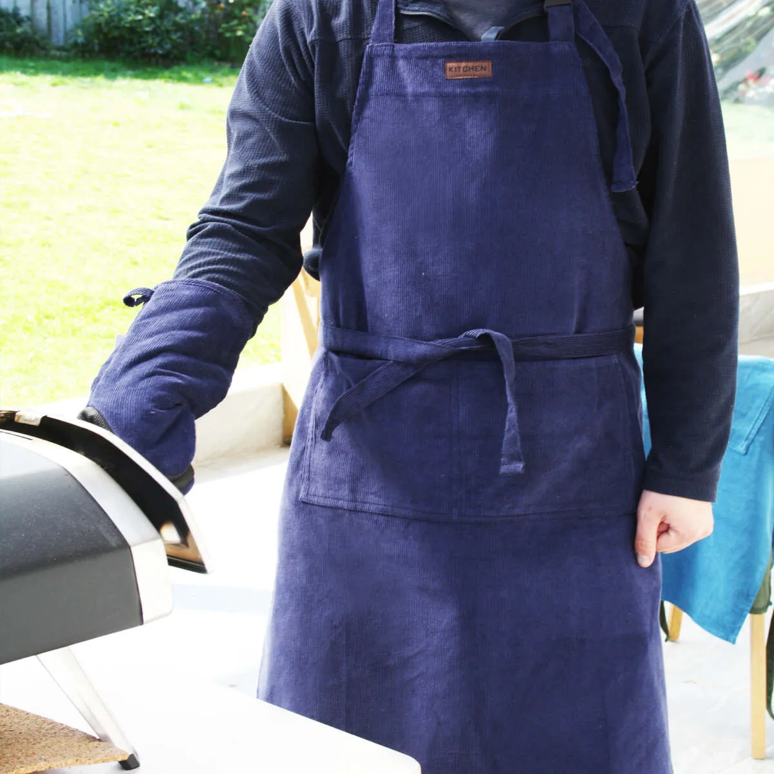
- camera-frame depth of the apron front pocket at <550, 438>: 1.90 m.
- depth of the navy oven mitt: 1.66 m.
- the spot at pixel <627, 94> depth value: 1.87 m.
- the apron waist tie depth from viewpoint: 1.86 m.
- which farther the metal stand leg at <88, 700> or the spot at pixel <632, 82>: The spot at pixel <632, 82>.
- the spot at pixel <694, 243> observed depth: 1.89 m.
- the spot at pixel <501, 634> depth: 1.90 m.
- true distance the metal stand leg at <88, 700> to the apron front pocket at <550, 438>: 0.69 m.
